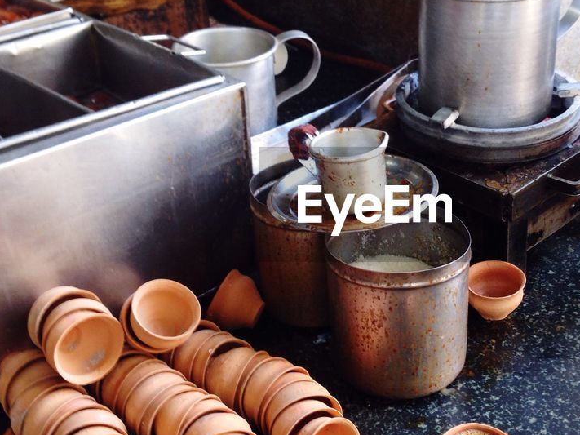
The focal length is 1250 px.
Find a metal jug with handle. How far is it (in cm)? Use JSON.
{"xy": [494, 32], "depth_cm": 136.1}
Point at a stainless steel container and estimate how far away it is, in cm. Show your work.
Position in the image: (401, 308)
Opposite edges: (396, 398), (409, 223)
Apparent span = √((409 − 396)² + (398 − 223)²) = 175 px
Real span ≈ 17.8 cm
Distance from the camera = focal length × real span ÷ apparent span = 1250 × 17.8 ÷ 175 = 127.1 cm
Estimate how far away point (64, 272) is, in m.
1.262
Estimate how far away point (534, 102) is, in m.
1.438
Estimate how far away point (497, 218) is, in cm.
139.3
